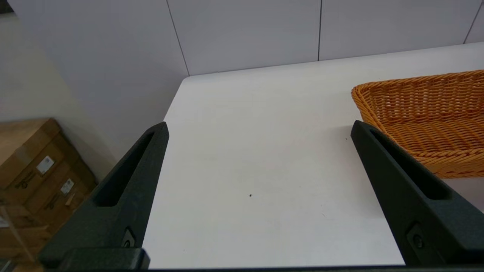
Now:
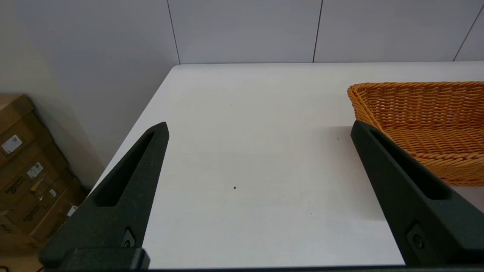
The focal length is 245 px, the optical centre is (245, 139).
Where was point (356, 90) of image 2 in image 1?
[360, 91]
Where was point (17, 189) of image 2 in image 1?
[54, 205]
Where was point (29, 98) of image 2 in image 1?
[55, 121]
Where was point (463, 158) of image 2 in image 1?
[467, 153]
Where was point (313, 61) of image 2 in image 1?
[318, 59]
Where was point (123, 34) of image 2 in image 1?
[134, 54]
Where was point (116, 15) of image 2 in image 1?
[126, 37]
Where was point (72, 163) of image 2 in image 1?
[98, 177]
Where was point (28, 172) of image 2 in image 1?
[62, 188]
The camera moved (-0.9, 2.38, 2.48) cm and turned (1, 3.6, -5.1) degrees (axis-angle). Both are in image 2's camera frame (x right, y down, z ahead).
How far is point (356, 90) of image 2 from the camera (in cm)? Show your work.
In image 1: (360, 91)
Lens distortion: small
Corrected for the turn = (360, 91) rotated by (-1, -3.6, 5.1) degrees = (345, 106)
Disparity in y = 106 − 90 = 16 px
Pixels from centre = 106 − 139 = -33 px
Depth = (focal length × move down − pixels from centre × move ahead) / disparity = (245 × 2.38 − (-33) × 2.48) / 16 = (583.1 − (-81.84)) / 16 = 664.94 / 16 = 41.6 cm
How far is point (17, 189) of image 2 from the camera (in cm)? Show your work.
In image 1: (54, 205)
Lens distortion: small
Corrected for the turn = (54, 205) rotated by (-1, -3.6, 5.1) degrees = (21, 194)
Disparity in y = 194 − 189 = 5 px, too small to triangulate
Estimated depth ≈ 86.5 cm
